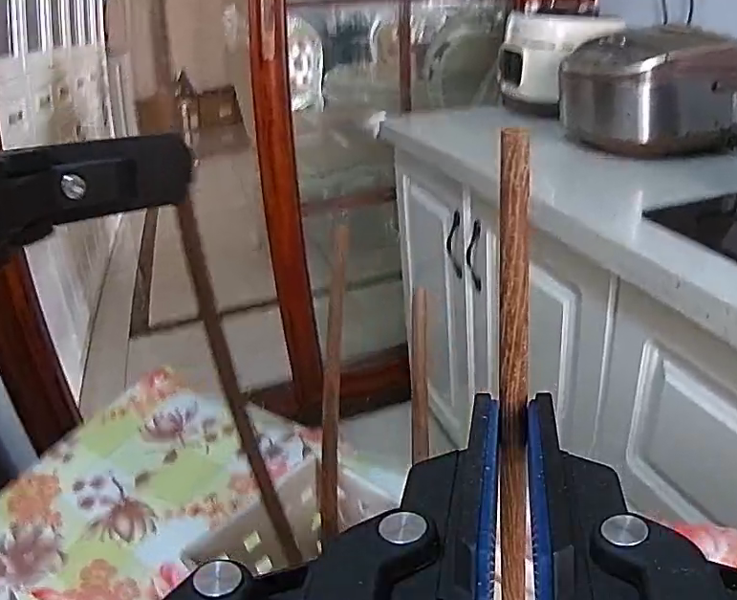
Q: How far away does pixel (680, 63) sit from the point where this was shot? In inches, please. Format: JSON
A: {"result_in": 30.2}
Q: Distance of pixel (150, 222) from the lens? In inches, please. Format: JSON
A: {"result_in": 131.6}
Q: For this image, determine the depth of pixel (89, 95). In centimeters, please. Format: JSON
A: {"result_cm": 264.5}
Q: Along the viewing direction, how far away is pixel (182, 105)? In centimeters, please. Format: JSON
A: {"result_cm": 539.0}
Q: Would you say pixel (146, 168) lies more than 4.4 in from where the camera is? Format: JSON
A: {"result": true}
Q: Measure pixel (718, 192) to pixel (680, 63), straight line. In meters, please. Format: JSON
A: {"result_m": 0.236}
